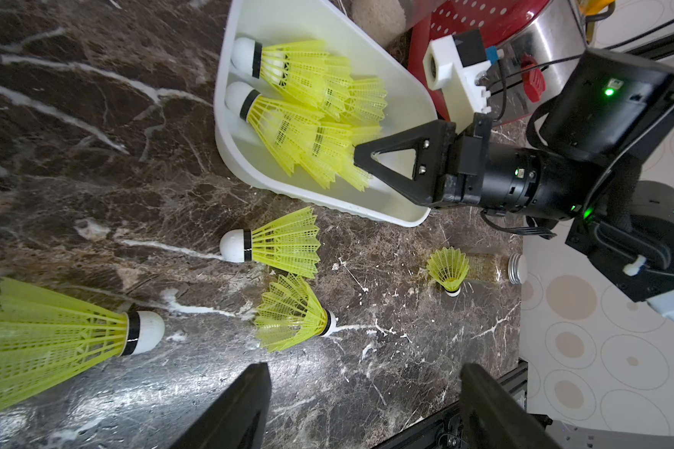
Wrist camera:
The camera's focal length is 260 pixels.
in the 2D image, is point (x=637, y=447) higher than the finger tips No.
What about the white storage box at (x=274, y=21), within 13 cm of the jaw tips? No.
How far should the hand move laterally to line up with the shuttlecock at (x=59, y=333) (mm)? Left by 161 mm.
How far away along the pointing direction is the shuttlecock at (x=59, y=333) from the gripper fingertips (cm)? 3.6 cm.
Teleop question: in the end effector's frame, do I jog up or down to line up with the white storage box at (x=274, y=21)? Up.
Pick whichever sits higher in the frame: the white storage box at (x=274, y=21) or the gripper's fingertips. The white storage box at (x=274, y=21).
